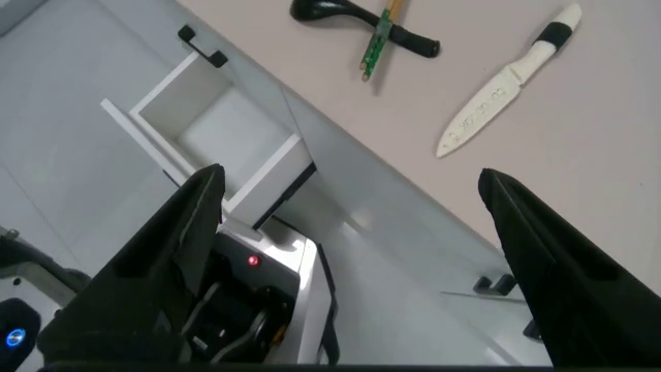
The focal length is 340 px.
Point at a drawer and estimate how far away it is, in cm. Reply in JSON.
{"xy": [198, 124], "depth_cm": 78.7}
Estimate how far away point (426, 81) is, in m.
0.333
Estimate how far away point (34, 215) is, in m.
1.261
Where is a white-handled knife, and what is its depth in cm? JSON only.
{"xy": [501, 89], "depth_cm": 31.8}
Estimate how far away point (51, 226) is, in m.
1.243
